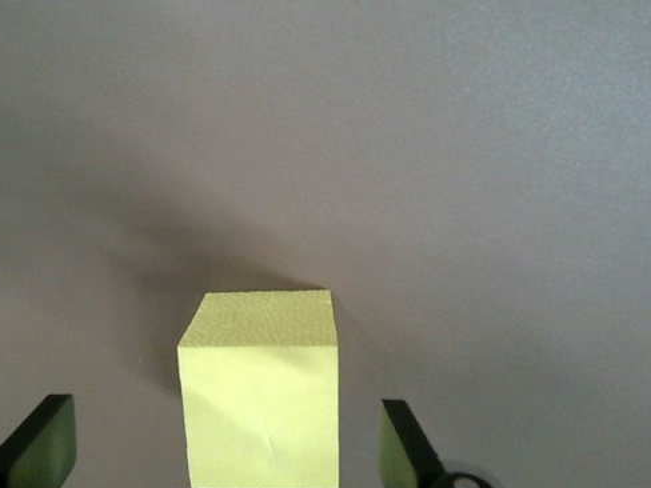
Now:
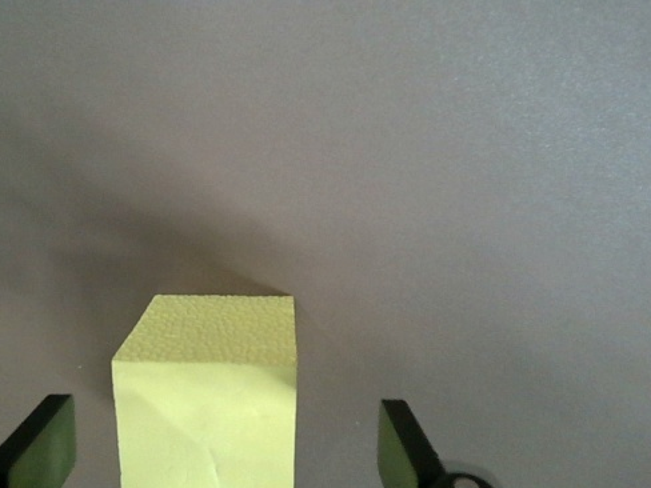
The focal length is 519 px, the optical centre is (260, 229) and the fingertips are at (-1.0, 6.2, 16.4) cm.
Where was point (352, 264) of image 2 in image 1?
[382, 259]
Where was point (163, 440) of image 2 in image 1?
[223, 415]
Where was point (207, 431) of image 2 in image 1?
[261, 407]
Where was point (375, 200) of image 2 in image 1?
[400, 200]
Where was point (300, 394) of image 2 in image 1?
[341, 374]
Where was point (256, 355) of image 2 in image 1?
[301, 338]
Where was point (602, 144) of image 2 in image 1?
[604, 140]
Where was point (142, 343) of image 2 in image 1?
[200, 332]
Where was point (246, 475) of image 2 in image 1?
[296, 445]
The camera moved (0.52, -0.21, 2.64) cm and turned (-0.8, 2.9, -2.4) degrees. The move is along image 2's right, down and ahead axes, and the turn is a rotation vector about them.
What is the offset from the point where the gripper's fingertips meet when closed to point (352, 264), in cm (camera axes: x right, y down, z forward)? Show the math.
Match in image 1: (382, 259)
Lens distortion: small
With the camera's turn undone = (382, 259) rotated by (0.8, -2.9, 2.4) degrees = (353, 256)
Parallax in y = 256 − 264 = -8 px, too small to triangulate
Estimated depth ≈ 21.2 cm
Right of the camera = (x − centre x) × depth ÷ focal length = (352 − 260) × 21.2 ÷ 519 = 3.8 cm
Down from the camera = (y − centre y) × depth ÷ focal length = (264 − 229) × 21.2 ÷ 519 = 1.4 cm
From the fingertips = (right, down, depth) − fingertips = (3.8, 1.4, 21.2) − (-1.0, 6.2, 16.4) = (4.8, -4.8, 4.8) cm
Is that point where the fingertips would close? no
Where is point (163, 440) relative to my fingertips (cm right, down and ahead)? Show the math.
Match in image 1: (223, 415)
Lens distortion: small
With the camera's turn undone = (223, 415) rotated by (0.8, -2.9, 2.4) degrees = (189, 406)
Parallax in y = 406 − 440 = -34 px
Pixels from centre = 406 − 229 = 177 px
Depth = (focal length × move down − pixels from centre × move ahead) ÷ parallax = (519 × (-0.21) − 177 × 2.64) ÷ (-34) = (-108.99 − 467.28) ÷ (-34) = -576.27 ÷ (-34) = 16.9 cm
Right of the camera = (x − centre x) × depth ÷ focal length = (163 − 260) × 16.9 ÷ 519 = -3.2 cm
Down from the camera = (y − centre y) × depth ÷ focal length = (440 − 229) × 16.9 ÷ 519 = 6.9 cm
From the fingertips = (right, down, depth) − fingertips = (-3.2, 6.9, 16.9) − (-1.0, 6.2, 16.4) = (-2.2, 0.7, 0.5) cm
Is that point where the fingertips would close? maybe
